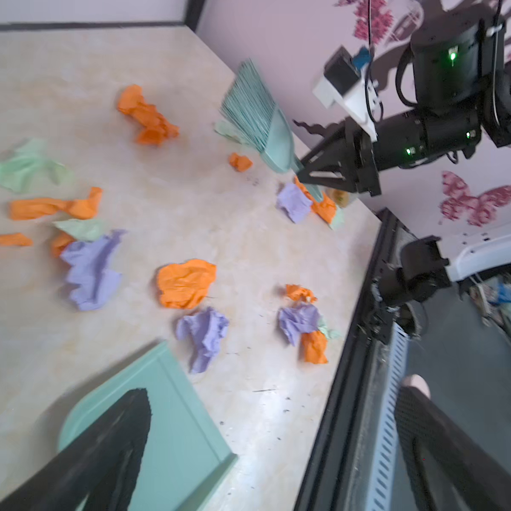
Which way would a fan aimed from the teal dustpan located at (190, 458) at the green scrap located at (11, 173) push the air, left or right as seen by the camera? left
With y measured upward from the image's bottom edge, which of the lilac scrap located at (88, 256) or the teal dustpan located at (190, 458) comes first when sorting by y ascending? the teal dustpan
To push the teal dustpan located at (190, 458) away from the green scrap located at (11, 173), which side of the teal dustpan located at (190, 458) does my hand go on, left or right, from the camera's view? left
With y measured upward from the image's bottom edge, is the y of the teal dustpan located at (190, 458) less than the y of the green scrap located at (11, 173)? yes
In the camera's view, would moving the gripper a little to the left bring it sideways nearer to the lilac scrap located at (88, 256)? yes
